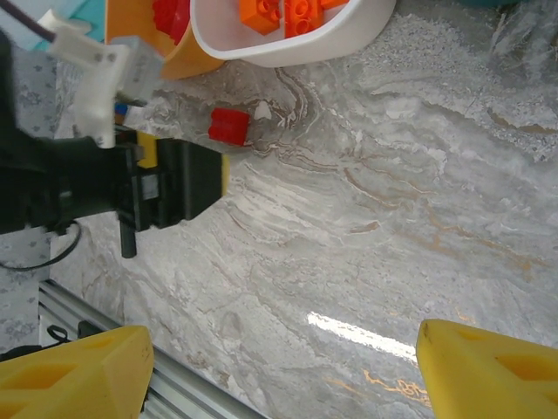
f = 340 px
is the spot at x=455, y=388 further away than 20 centimeters from cam no
How far into the scene is the spot at x=200, y=339, counting from the camera? Answer in centimetres. 38.6 centimeters
Which is at a greater distance from the camera, the spot at x=342, y=214 or the spot at x=113, y=28? the spot at x=113, y=28
How far apart, point to point, are the spot at x=113, y=28 and the spot at x=273, y=200? Answer in centimetres. 27.4 centimeters
Camera distance of the spot at x=1, y=312? Answer in centimetres. 65.2 centimeters
Estimate the distance between the camera and the spot at x=345, y=209. Answer in centimetres. 27.3 centimeters
What's the distance to the spot at x=273, y=200 from the camera position? Answer in centimetres. 31.7 centimeters
